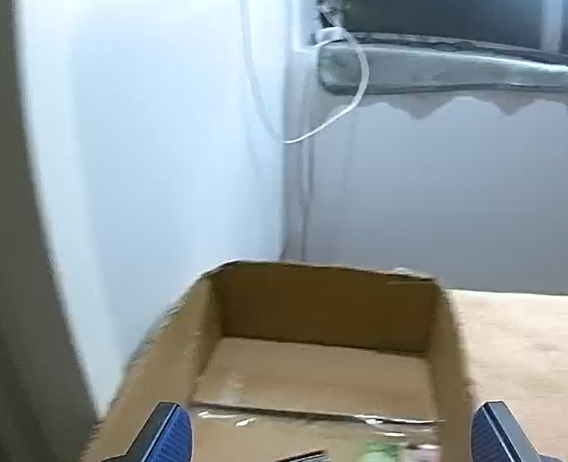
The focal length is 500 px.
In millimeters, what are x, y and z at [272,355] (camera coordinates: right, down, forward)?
(-9, 90, 355)

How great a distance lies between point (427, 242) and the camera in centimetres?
86.0

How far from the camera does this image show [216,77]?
1.377ft

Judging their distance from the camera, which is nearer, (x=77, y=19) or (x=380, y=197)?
(x=77, y=19)

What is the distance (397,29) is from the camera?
1471 millimetres

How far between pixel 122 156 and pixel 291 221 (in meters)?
0.642

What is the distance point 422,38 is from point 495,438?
1570mm

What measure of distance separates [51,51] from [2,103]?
2.9cm

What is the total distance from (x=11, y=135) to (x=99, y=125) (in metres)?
0.066

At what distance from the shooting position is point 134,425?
9.32 inches

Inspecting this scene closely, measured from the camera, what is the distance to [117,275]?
0.249m

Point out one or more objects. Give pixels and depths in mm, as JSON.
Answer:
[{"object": "shallow cardboard box", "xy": [446, 354], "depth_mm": 290}]

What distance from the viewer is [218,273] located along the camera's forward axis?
0.360m

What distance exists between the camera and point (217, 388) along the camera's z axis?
0.320 m

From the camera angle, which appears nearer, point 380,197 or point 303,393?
point 303,393

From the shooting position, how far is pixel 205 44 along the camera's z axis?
38.3 cm

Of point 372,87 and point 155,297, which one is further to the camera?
point 372,87

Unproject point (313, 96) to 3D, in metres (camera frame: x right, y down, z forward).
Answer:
(0.045, -0.217, 0.789)
